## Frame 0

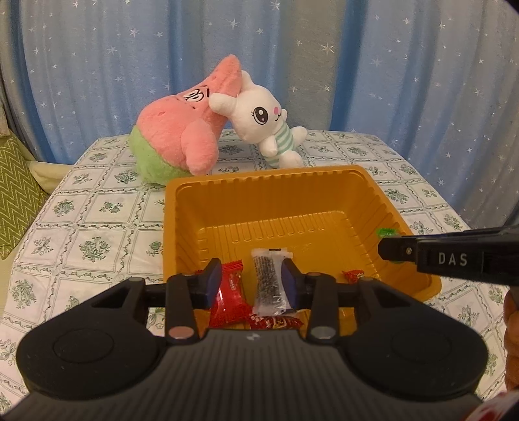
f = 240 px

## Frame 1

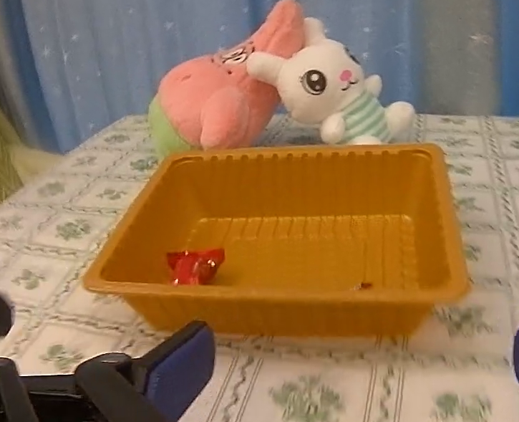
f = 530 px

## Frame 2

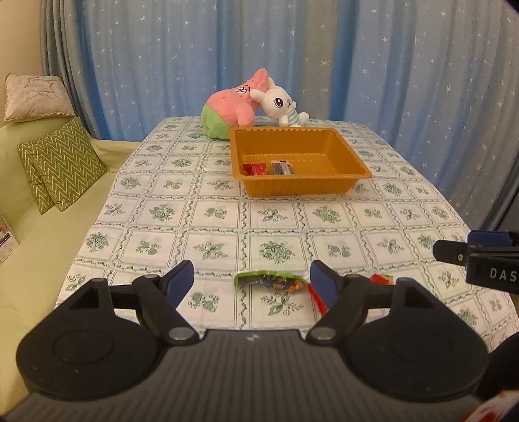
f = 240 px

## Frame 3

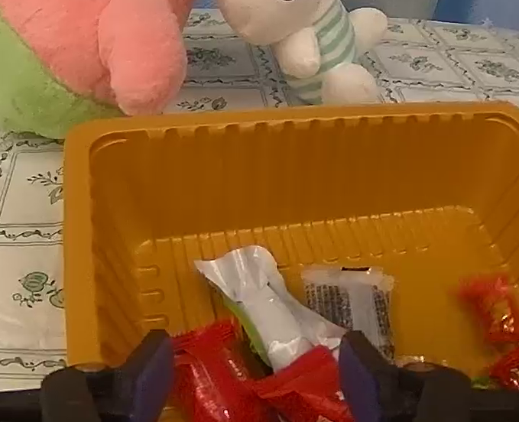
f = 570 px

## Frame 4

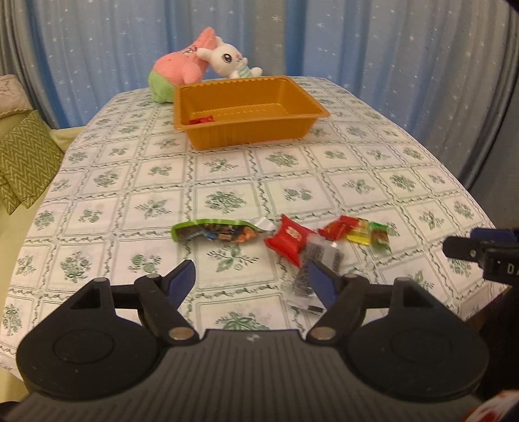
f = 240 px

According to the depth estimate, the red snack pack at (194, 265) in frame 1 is 42.8 centimetres from the camera.
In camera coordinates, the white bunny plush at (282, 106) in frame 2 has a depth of 63.3 centimetres.
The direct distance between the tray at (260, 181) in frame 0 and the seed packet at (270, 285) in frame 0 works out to 12.7 centimetres.
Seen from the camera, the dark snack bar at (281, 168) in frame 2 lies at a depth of 48.9 centimetres.
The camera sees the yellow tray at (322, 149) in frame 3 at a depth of 30.7 centimetres.
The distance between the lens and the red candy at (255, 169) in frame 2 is 48.0 centimetres.
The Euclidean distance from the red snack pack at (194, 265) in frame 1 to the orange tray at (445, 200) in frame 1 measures 20.5 centimetres.
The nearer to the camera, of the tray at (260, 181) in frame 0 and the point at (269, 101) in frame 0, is the tray at (260, 181) in frame 0.
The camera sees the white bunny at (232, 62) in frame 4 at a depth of 56.1 centimetres.
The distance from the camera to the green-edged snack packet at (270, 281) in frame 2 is 29.2 centimetres.
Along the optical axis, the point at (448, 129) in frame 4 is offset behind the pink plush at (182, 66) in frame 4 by 39.0 centimetres.
